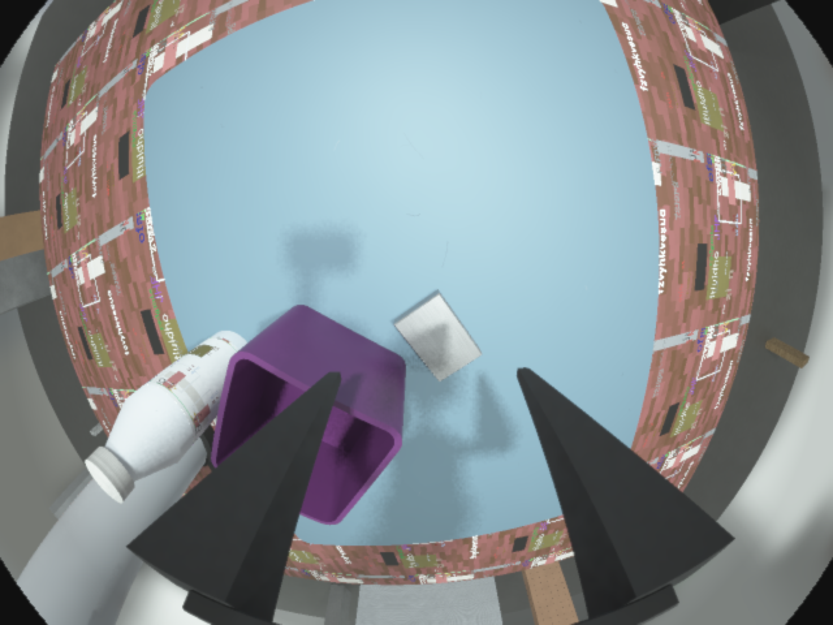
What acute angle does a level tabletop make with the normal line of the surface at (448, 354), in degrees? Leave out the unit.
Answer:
90
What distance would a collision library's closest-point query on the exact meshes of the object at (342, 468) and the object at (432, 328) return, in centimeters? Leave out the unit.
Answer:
1.4
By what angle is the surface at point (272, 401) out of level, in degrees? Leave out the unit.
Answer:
0
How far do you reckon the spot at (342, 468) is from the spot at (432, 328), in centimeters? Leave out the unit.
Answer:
14.7
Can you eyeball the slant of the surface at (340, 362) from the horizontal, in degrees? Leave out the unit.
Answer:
90
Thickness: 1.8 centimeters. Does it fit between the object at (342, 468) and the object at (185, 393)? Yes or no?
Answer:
no
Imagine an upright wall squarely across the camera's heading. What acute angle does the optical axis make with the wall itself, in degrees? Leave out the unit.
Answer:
17
